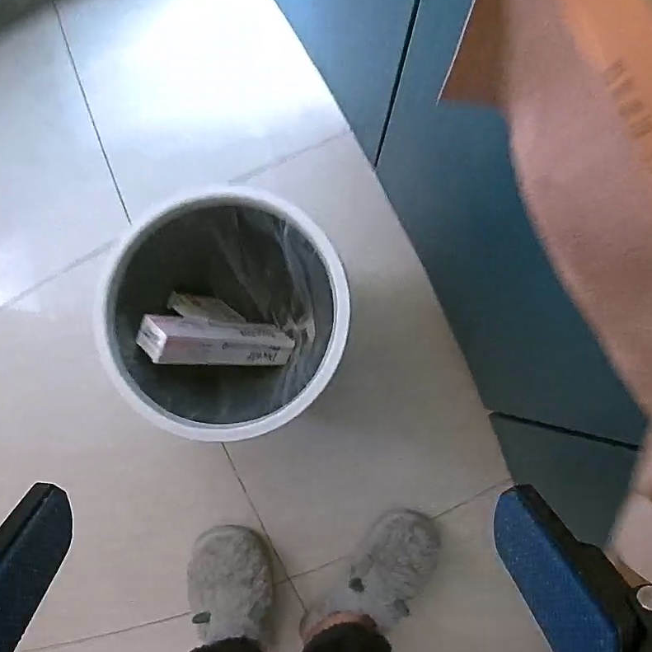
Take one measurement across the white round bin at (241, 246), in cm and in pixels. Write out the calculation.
True span ≈ 24.0 cm
Edge pixels: (151, 422), (295, 207)
Span in the image = √((295 - 151)² + (422 - 207)²) = 259 px
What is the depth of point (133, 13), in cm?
76.4
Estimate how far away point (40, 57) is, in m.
0.776
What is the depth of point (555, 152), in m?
0.186
